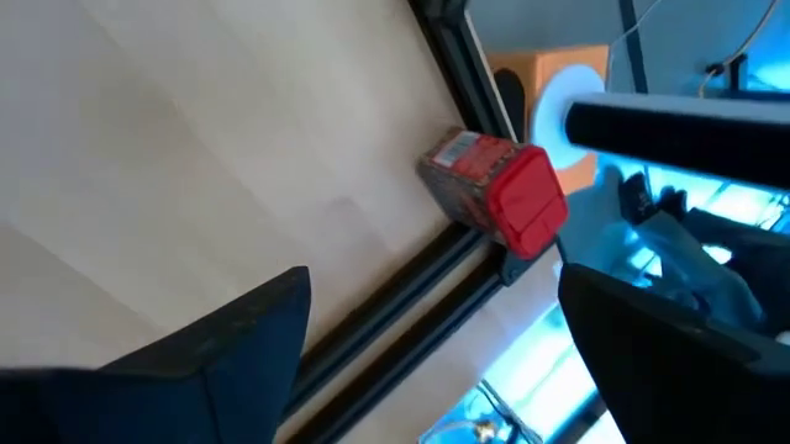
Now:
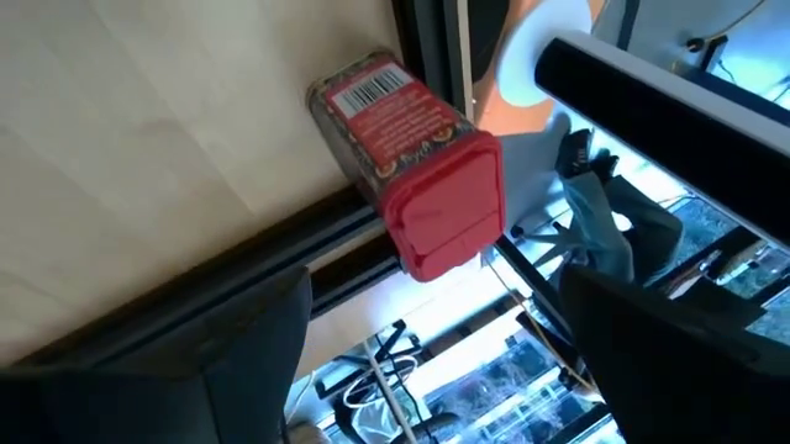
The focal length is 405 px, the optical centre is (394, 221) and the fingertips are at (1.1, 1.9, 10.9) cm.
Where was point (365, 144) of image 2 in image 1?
[465, 173]
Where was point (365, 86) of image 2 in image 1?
[452, 148]
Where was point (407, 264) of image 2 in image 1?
[511, 243]
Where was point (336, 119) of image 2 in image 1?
[441, 169]
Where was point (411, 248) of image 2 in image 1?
[510, 227]
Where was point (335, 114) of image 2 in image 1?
[439, 167]
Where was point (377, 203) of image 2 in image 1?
[479, 212]
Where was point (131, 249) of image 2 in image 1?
[324, 290]
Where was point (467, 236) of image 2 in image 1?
[544, 215]
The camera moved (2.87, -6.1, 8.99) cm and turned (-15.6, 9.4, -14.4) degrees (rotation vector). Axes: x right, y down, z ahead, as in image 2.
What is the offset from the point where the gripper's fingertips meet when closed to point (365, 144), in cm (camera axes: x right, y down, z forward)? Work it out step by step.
Match in image 1: (465, 173)
Lens distortion: small
With the camera's turn undone = (465, 173) rotated by (15.6, -9.4, 14.4) degrees = (425, 70)
Disparity in y = 70 - 144 = -74 px
Pixels from centre = 70 - 221 = -151 px
Depth = (focal length * move down - pixels from centre * move ahead) / disparity = (405 * (-6.1) - (-151) * 8.99) / (-74) = (-2470.5 - (-1357.49)) / (-74) = -1113.01 / (-74) = 15.0 cm
Right of the camera = (x - centre x) * depth / focal length = (365 - 394) * 15.0 / 405 = -1.1 cm
Down from the camera = (y - centre y) * depth / focal length = (144 - 221) * 15.0 / 405 = -2.9 cm
Offset = (right, down, depth) - fingertips = (-1.1, -2.9, 15.0) - (1.1, 1.9, 10.9) = (-2.2, -4.8, 4.1) cm
Would closing now pinch that exact spot? no
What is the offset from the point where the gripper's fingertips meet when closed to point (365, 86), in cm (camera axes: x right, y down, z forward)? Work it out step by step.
Match in image 1: (452, 148)
Lens distortion: small
With the camera's turn undone = (452, 148) rotated by (15.6, -9.4, 14.4) degrees = (420, 38)
Disparity in x = 420 - 365 = 55 px
Pixels from centre = 420 - 394 = 26 px
Depth = (focal length * move right - pixels from centre * move ahead) / disparity = (405 * 2.87 - 26 * 8.99) / 55 = (1162.35 - 233.74) / 55 = 928.61 / 55 = 16.9 cm
Right of the camera = (x - centre x) * depth / focal length = (365 - 394) * 16.9 / 405 = -1.2 cm
Down from the camera = (y - centre y) * depth / focal length = (86 - 221) * 16.9 / 405 = -5.6 cm
Offset = (right, down, depth) - fingertips = (-1.2, -5.6, 16.9) - (1.1, 1.9, 10.9) = (-2.3, -7.5, 6.0) cm
Would closing now pinch that exact spot? no
